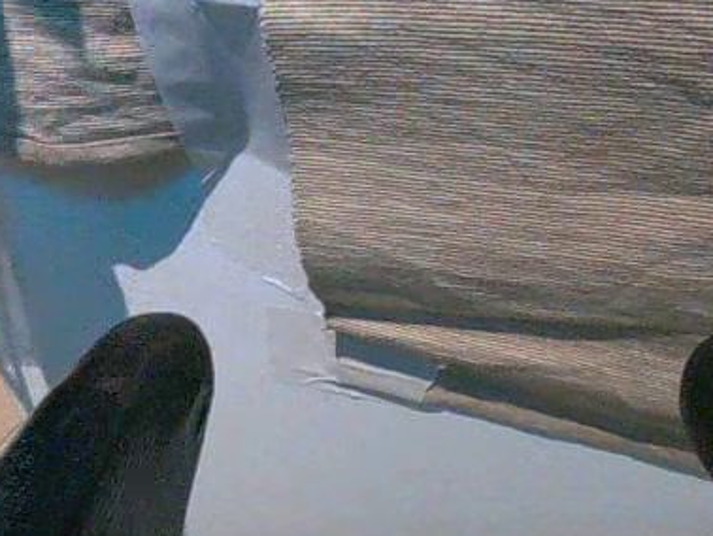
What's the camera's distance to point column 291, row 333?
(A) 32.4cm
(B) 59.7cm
(A) 32.4cm
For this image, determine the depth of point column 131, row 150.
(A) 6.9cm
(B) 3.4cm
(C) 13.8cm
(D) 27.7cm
(D) 27.7cm
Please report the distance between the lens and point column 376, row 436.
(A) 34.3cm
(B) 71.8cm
(A) 34.3cm
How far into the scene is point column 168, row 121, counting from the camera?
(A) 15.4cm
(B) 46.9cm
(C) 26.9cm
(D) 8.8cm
(C) 26.9cm
